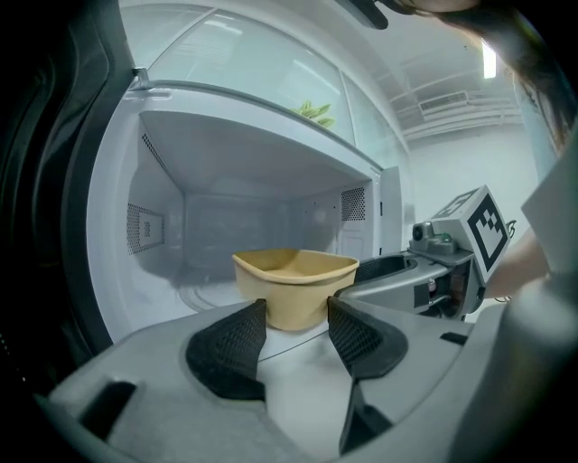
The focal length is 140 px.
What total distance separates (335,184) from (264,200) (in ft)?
0.646

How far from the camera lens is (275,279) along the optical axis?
10.1 cm

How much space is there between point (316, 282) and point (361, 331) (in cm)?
4.6

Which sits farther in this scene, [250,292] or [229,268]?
[229,268]

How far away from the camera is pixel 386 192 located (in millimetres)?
202

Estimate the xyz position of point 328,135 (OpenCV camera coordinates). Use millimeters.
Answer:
(40, -110, 134)

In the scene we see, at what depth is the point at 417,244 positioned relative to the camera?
0.434 ft

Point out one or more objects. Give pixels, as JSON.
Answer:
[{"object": "glass turntable", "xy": [203, 294]}, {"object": "container", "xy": [293, 277]}]

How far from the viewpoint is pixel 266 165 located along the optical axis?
0.161 metres

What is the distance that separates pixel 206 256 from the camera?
0.285 metres

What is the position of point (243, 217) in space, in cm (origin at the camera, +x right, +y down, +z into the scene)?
(-12.5, -3.6, 33.4)

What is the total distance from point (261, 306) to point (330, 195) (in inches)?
9.23

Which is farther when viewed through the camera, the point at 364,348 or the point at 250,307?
the point at 250,307

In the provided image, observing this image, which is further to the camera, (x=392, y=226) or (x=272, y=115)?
(x=392, y=226)

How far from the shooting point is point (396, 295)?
81 millimetres

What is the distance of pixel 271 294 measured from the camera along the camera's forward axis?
10.3cm

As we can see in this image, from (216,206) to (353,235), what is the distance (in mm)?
302

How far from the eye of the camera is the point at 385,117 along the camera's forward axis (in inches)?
49.31
